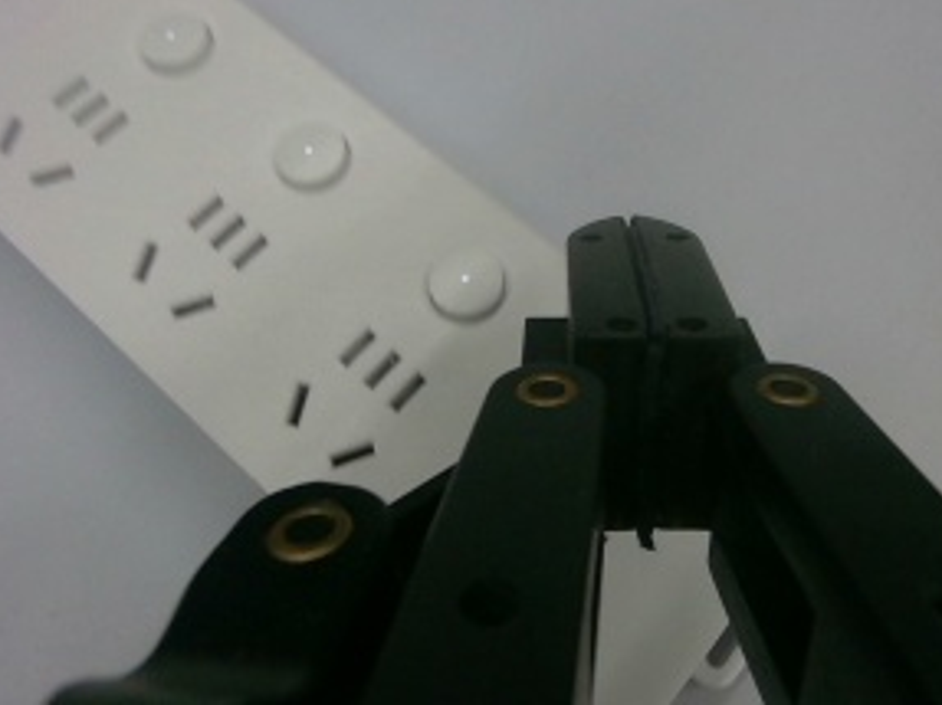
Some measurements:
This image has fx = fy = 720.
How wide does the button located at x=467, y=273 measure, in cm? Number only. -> 1.4
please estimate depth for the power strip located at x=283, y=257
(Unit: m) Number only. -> 0.137
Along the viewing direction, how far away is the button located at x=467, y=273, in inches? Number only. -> 5.4
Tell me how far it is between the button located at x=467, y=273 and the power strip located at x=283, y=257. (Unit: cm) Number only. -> 3.6
